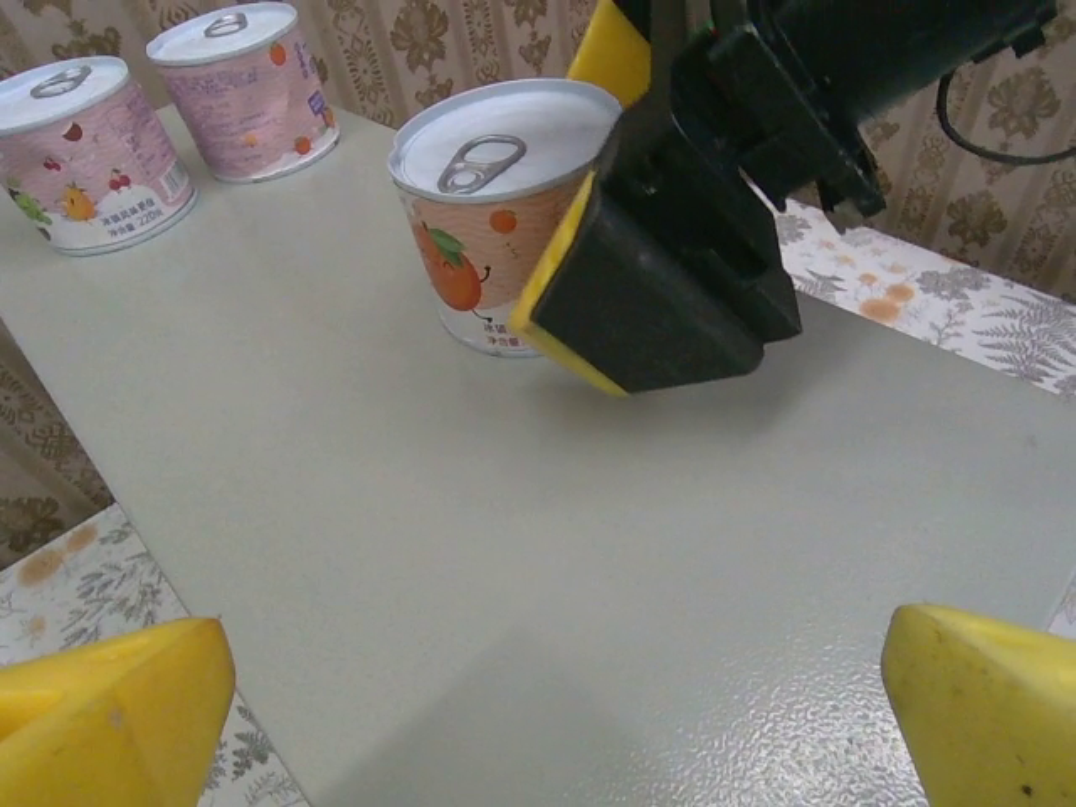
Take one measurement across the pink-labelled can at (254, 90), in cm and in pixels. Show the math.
Actual size ≈ 7.0 cm
Edge pixels: (183, 117), (316, 68)
Size in pixels = √((316 − 183)² + (117 − 68)²) = 142 px
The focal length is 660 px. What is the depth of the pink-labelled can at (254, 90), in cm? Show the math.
Depth = focal length × actual size / size in pixels = 660 × 7.0 / 142 = 32.5 cm
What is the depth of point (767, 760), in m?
0.132
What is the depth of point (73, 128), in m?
0.275
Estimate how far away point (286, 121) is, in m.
0.329
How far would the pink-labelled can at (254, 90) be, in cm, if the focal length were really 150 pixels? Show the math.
Depth = focal length × actual size / size in pixels = 150 × 7.0 / 142 = 7.4 cm
